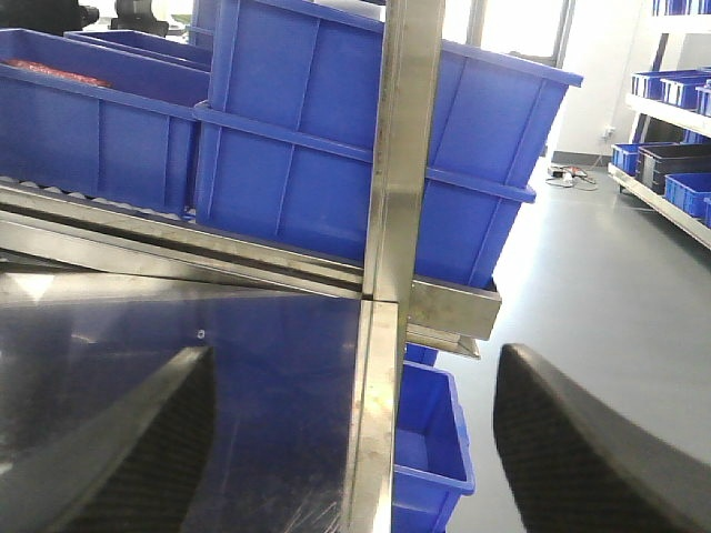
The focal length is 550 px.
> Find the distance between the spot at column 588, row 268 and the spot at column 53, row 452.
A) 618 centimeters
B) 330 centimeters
B
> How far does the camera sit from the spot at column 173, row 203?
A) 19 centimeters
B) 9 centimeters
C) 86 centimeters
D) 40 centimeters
C
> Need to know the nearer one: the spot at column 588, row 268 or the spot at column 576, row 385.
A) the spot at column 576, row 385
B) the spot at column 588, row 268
A
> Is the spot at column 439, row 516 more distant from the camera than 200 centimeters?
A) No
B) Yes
A
